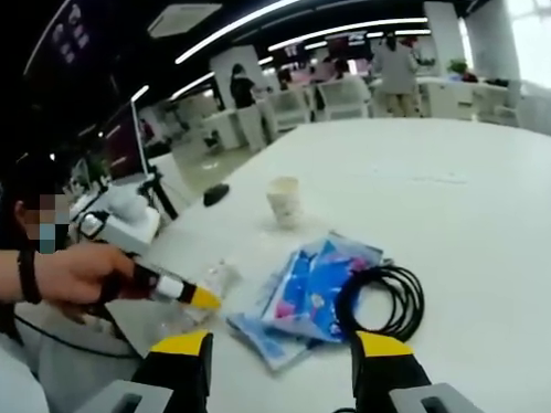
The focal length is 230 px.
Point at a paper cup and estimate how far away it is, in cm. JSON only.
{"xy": [283, 190], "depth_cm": 43.2}
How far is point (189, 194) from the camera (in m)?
2.091
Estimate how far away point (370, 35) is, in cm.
220.1
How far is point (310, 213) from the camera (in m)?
0.472
